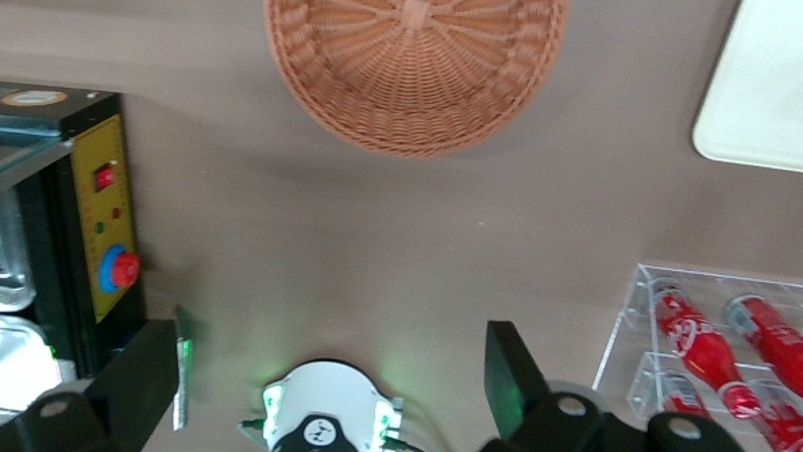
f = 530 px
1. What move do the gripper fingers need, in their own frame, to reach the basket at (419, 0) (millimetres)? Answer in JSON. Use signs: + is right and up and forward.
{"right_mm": 61, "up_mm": 154, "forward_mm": 415}
